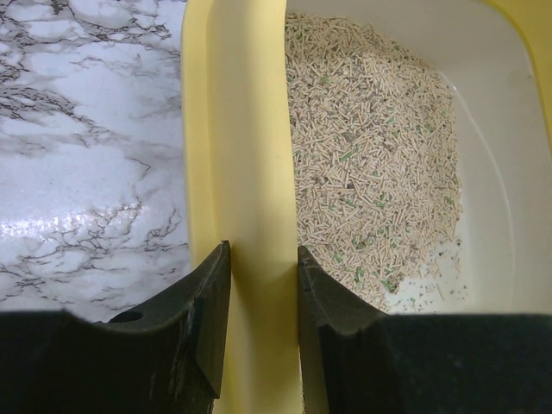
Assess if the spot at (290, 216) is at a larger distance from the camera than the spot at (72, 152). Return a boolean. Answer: False
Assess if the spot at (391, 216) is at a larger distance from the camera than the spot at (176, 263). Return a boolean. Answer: True
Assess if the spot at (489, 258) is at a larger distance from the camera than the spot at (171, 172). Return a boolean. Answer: True
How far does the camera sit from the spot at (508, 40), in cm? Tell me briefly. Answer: Its depth is about 25.7 cm.
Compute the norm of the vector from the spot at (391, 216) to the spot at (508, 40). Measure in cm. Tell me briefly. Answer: Estimated: 16.0 cm.
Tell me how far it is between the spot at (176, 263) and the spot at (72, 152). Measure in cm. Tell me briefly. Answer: It comes to 10.2 cm.
